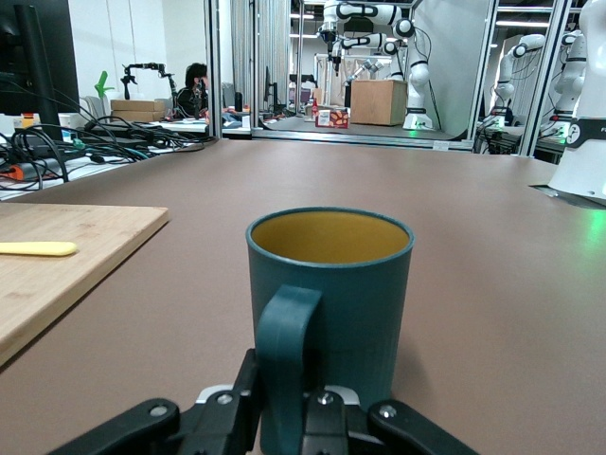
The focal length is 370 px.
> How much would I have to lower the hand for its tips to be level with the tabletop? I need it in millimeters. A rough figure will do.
39
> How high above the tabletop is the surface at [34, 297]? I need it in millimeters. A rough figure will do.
18
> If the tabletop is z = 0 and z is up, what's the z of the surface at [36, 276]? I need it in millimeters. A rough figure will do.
18
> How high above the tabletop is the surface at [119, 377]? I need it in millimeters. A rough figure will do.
0
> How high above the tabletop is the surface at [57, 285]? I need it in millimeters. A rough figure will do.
18
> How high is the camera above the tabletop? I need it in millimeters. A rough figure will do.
153
